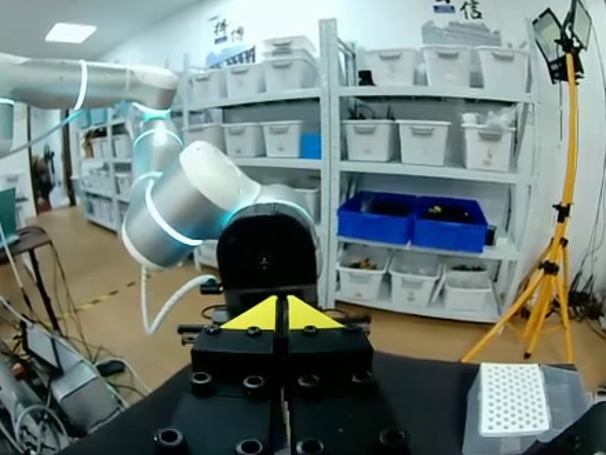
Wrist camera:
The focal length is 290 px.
Question: Does point (x=254, y=46) sit beyond the 0.9 metres mark from the camera?
Answer: yes

Question: Answer this for the image: point (x=277, y=126) closer to the camera than point (x=486, y=168)?
Answer: no

Question: what is distance of point (x=400, y=393) to the camera
Round it.
Answer: Point (x=400, y=393) appears at a camera distance of 0.4 metres.

Question: Looking at this photo, what's the depth of point (x=342, y=48)? Round it.
Answer: The range from the camera to point (x=342, y=48) is 1.6 metres.

